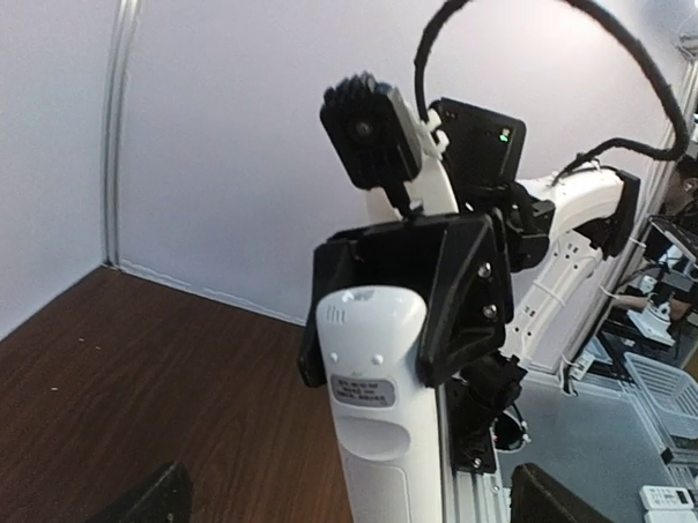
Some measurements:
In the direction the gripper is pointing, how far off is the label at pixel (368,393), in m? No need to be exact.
0.04 metres
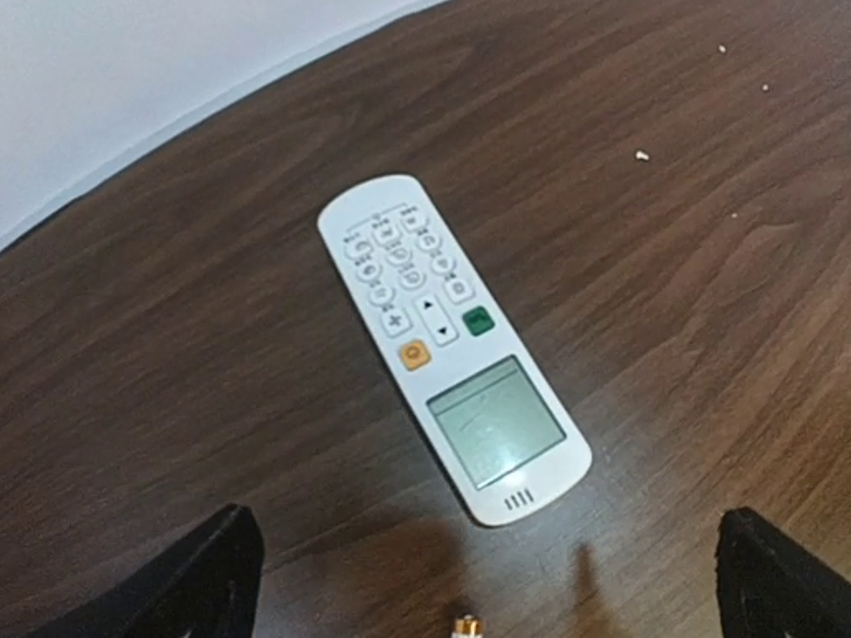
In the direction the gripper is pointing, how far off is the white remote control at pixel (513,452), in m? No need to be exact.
0.07 metres
